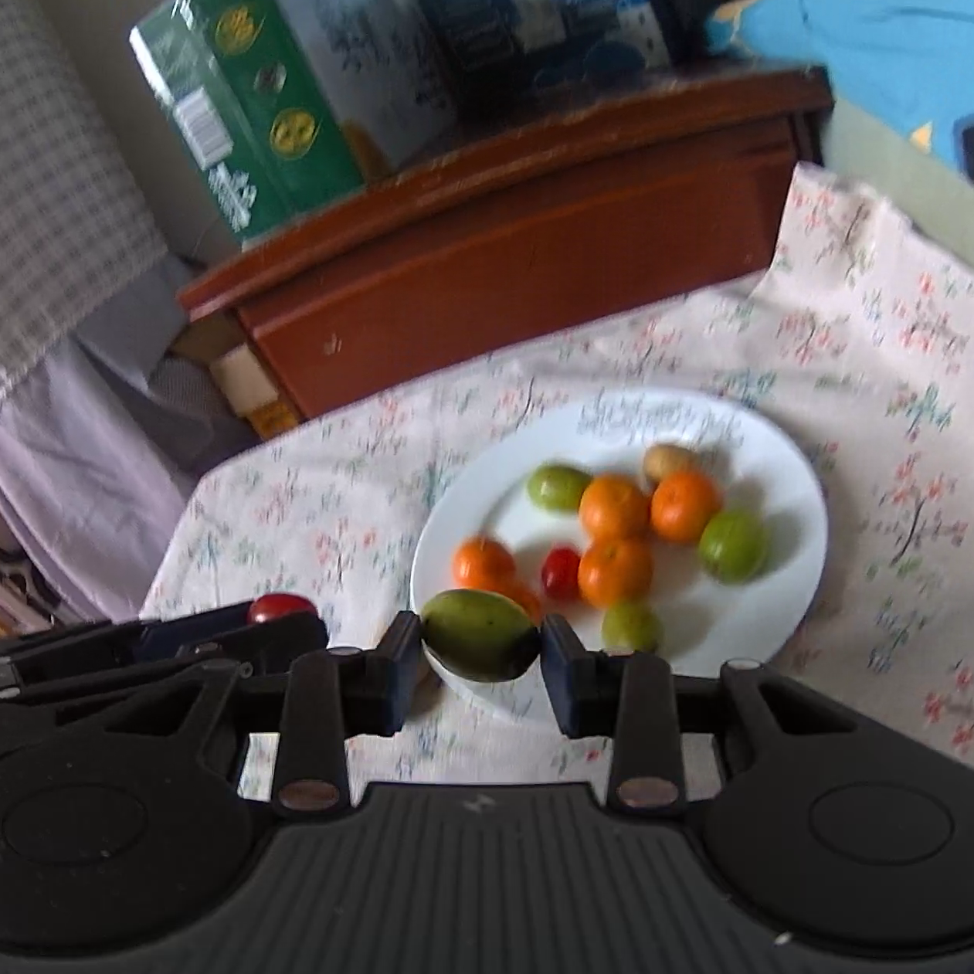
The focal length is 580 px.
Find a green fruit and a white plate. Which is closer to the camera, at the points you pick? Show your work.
Green fruit: at (483, 635), depth ~ 13.5 cm
White plate: at (714, 621), depth ~ 21.6 cm
Depths: 13.5 < 21.6
Closer to the camera: green fruit
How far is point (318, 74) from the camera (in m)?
0.277
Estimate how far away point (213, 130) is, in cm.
29.7
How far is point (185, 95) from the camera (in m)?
0.279
